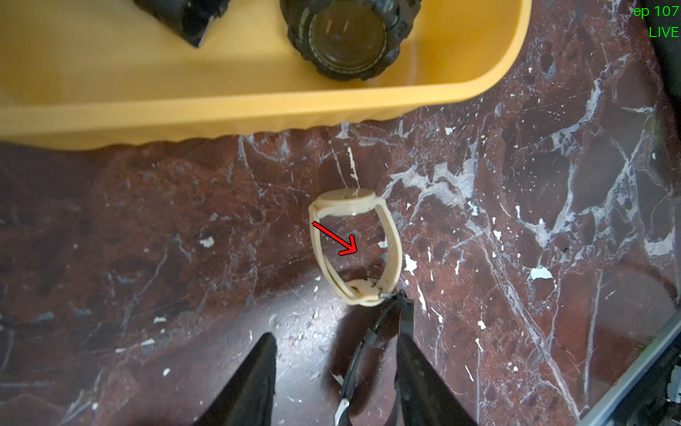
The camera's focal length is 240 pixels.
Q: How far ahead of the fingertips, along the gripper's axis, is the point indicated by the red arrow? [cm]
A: 6.4 cm
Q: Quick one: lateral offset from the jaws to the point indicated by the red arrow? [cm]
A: right 1.0 cm
